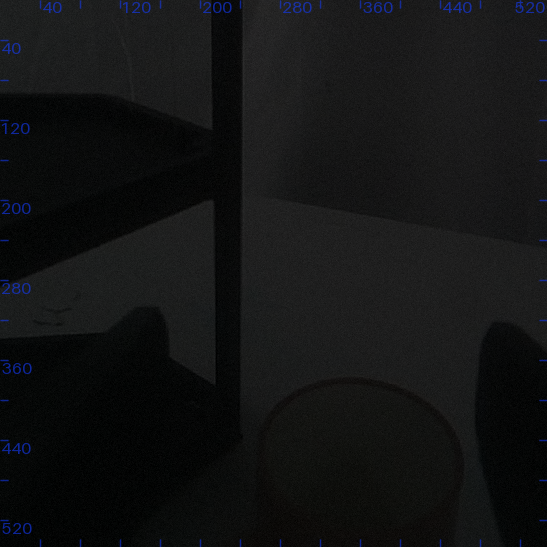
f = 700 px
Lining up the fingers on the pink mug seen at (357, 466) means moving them 1 cm to the right and 13 cm down.
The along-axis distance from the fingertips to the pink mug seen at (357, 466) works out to 12 cm.
